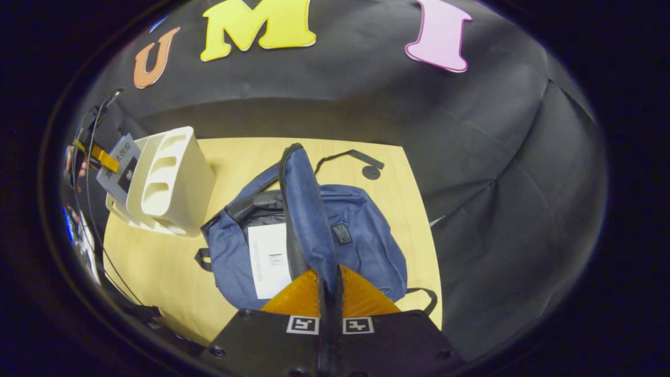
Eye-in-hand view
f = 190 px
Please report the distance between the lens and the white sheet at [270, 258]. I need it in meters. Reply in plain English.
The distance from the camera to the white sheet at [270, 258] is 0.351 meters.
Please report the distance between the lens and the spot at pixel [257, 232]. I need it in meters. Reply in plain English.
The distance from the camera to the spot at pixel [257, 232] is 0.383 meters.
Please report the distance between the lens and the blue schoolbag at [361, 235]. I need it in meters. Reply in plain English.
The distance from the camera to the blue schoolbag at [361, 235] is 0.367 meters.
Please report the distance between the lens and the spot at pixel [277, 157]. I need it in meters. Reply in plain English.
The distance from the camera to the spot at pixel [277, 157] is 0.574 meters.
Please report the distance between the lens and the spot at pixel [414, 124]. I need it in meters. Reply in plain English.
The distance from the camera to the spot at pixel [414, 124] is 0.544 meters.
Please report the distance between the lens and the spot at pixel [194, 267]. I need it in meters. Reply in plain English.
The distance from the camera to the spot at pixel [194, 267] is 0.329 meters.
